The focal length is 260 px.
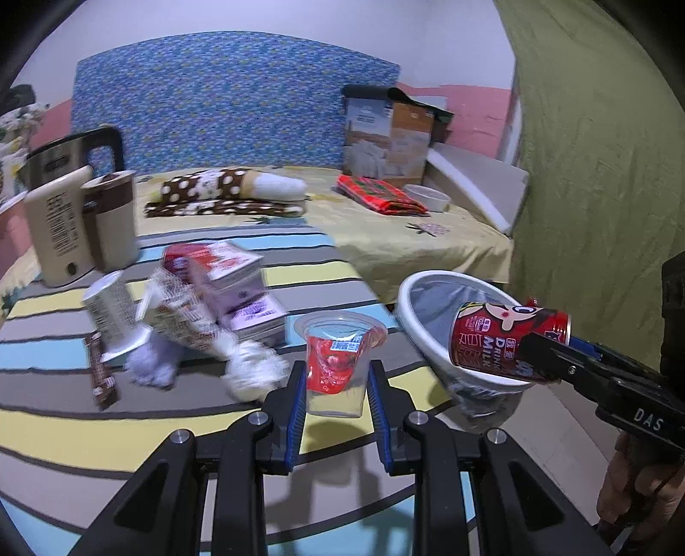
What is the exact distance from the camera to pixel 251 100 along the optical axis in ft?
3.381

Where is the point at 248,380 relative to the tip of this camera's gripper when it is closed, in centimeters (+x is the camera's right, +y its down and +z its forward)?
(-6.4, 2.1, 4.1)

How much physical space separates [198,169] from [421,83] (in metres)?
1.475

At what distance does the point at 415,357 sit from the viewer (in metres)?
0.255

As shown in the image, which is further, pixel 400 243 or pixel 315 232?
pixel 400 243

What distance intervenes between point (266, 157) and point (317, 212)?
2.570 feet

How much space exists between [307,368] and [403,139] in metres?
1.326

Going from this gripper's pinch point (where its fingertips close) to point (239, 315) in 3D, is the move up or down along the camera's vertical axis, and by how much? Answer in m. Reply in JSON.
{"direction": "up", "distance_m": 0.022}

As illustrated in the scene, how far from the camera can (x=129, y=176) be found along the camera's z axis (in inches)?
9.67

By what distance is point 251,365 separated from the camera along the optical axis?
0.575 feet

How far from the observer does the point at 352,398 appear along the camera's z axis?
108mm

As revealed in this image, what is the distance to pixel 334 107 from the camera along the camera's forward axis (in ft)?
4.053

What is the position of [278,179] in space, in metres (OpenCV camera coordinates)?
(-0.180, -0.351, 0.700)

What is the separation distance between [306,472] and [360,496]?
1.58 inches

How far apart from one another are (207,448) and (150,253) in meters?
0.394

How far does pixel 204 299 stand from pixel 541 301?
120.5cm

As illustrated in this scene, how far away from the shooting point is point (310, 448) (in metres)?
0.165

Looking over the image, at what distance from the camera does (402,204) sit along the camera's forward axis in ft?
2.985

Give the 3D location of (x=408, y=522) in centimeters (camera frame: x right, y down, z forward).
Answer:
(4.5, 14.8, 12.4)

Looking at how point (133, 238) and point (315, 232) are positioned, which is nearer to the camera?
point (133, 238)

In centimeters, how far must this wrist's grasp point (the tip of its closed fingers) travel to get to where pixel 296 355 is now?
11.3

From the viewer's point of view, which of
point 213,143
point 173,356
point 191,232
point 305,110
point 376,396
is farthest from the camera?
point 305,110

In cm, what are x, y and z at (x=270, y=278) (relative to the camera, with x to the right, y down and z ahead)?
(-9.0, -2.7, 33.0)

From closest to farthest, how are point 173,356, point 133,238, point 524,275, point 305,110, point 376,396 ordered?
1. point 376,396
2. point 173,356
3. point 133,238
4. point 524,275
5. point 305,110

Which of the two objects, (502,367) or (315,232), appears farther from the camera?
(315,232)

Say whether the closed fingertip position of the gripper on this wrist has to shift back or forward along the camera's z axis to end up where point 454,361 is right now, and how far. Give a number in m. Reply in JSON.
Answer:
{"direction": "forward", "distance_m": 0.045}

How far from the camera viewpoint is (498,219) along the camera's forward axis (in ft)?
3.210
